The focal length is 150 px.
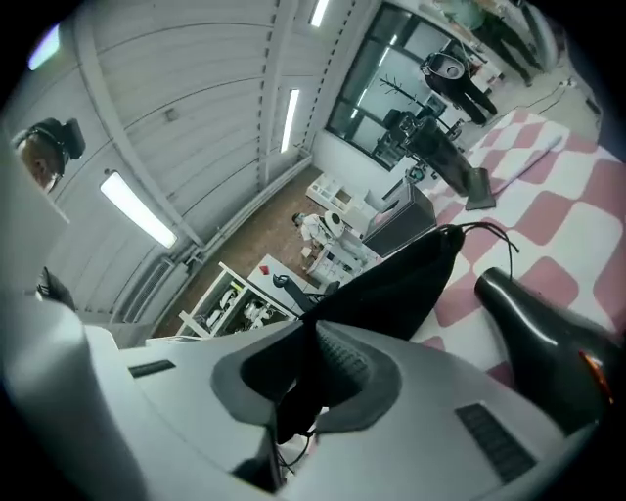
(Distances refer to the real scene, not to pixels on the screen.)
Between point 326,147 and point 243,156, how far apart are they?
2439 mm

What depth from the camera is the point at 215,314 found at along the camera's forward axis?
1.985 metres

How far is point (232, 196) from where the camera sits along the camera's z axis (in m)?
2.746

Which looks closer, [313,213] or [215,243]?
[215,243]

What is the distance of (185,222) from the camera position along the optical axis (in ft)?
5.936

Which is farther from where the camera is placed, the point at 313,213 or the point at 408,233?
the point at 313,213

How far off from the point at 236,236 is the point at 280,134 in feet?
7.870

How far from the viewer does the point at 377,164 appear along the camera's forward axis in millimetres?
3347

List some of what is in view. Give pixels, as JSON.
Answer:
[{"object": "black hair dryer", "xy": [536, 343]}, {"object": "bag", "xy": [403, 282]}]

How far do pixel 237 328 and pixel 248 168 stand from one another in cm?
295.6

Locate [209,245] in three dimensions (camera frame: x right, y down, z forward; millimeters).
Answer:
(-1941, -64, 2504)

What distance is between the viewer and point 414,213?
1.019 ft

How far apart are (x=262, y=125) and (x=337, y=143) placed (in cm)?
217.6

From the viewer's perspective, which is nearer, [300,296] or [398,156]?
[300,296]

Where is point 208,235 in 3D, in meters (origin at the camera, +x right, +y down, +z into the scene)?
(-2.167, -0.278, 2.758)

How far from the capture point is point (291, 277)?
2.436m

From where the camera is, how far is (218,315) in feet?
6.524

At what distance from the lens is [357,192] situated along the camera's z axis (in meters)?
4.170
